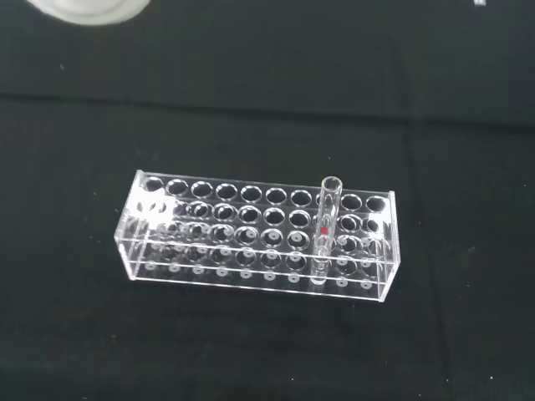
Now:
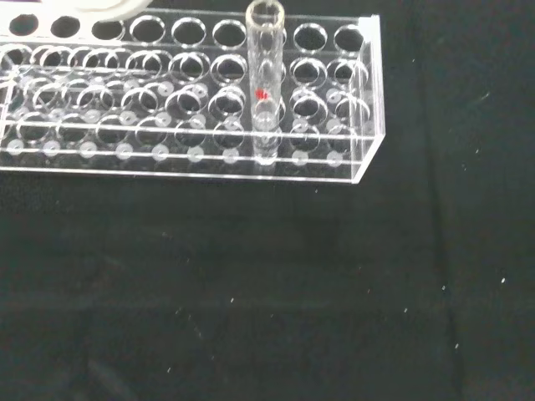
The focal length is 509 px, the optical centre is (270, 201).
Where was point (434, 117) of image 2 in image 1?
[435, 261]
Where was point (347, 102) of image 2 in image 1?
[374, 241]
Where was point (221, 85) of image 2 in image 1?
[291, 229]
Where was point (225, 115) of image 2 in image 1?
[293, 248]
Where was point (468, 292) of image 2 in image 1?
[467, 386]
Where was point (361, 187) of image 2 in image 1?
[385, 306]
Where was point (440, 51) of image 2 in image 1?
[438, 217]
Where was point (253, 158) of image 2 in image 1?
[310, 276]
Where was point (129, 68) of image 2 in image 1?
[231, 217]
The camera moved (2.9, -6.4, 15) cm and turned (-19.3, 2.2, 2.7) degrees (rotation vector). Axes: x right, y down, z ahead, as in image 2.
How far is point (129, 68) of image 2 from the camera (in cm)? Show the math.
In image 1: (231, 217)
Lens distortion: small
With the camera's turn undone = (231, 217) rotated by (19.3, -2.2, -2.7) degrees = (205, 43)
Parallax in x = 205 - 129 = 76 px
Pixels from centre = 205 - 270 = -65 px
Depth = (focal length * move right - pixels from centre * move ahead) / parallax = (509 * 2.9 - (-65) * 15) / 76 = (1476.1 - (-975)) / 76 = 2451.1 / 76 = 32.3 cm
